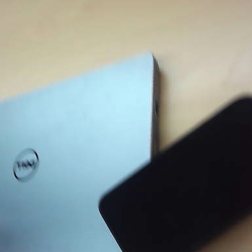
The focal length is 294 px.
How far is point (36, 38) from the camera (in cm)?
50.0
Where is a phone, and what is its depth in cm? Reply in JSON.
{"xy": [205, 185], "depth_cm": 22.9}
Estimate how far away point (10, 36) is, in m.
0.554
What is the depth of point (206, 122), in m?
0.251
